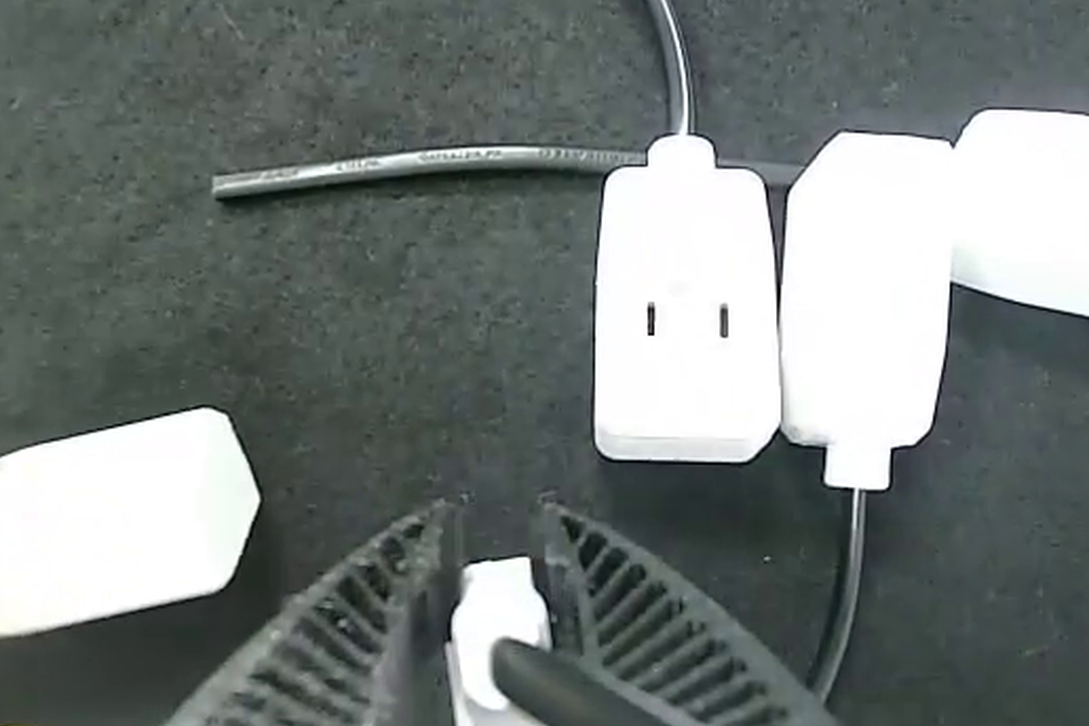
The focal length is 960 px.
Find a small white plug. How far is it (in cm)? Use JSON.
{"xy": [689, 336], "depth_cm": 15.4}
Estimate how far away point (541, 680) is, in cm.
9.1
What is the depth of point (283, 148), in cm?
18.4
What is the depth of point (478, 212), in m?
0.182
